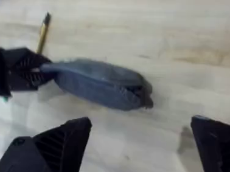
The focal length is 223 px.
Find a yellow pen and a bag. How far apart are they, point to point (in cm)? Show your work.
Yellow pen: at (44, 33), depth ≈ 59.0 cm
Bag: at (101, 82), depth ≈ 39.0 cm
Offset across the image ≈ 23.9 cm
Depth offset = 59.0 − 39.0 = 20.0 cm
Total distance = √(offset across the image² + depth offset²) = √(23.9² + 20.0²) = 31.2 cm
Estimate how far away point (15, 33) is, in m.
0.646
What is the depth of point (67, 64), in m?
0.431
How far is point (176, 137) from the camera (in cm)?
41.0
